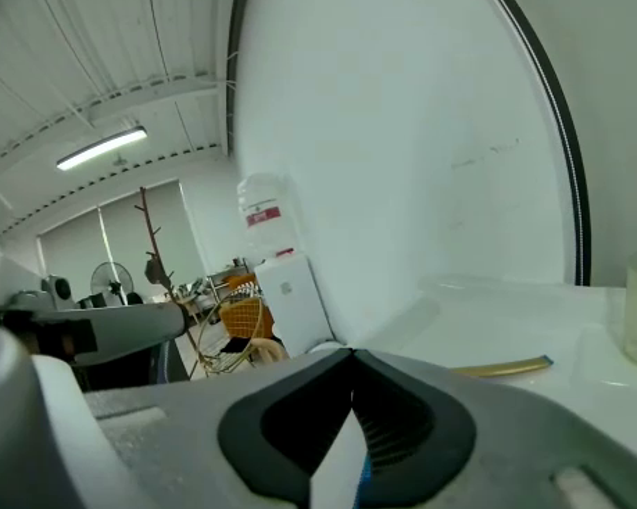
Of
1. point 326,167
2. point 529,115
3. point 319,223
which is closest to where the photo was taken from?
point 529,115

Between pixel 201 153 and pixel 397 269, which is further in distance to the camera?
pixel 201 153

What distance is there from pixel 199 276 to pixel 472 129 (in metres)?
4.153

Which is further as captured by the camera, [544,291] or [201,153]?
[201,153]

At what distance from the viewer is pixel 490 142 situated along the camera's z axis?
20.6cm

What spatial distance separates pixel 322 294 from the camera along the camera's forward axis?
3.800ft

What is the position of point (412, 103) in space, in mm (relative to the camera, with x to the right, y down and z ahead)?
(157, -271, 297)

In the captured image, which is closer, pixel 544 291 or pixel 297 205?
pixel 544 291

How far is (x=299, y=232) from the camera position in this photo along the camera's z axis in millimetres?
1176

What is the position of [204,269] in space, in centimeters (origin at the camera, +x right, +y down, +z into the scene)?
(-201.5, 26.9, 360.1)

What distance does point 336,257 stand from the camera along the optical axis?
0.822 m

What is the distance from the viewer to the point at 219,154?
3374mm

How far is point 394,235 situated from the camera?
1.531 feet

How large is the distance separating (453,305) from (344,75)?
1.914 feet

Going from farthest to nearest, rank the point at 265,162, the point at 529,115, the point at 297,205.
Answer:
1. the point at 265,162
2. the point at 297,205
3. the point at 529,115

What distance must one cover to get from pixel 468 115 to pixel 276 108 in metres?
0.960

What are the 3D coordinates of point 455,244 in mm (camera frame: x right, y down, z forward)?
(241, -17, 320)

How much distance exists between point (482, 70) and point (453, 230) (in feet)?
0.849

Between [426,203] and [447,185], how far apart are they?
5.9 centimetres

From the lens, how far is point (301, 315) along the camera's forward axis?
3.794 ft

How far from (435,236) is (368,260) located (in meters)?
0.268

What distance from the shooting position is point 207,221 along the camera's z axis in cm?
345.0

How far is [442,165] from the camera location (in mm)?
294
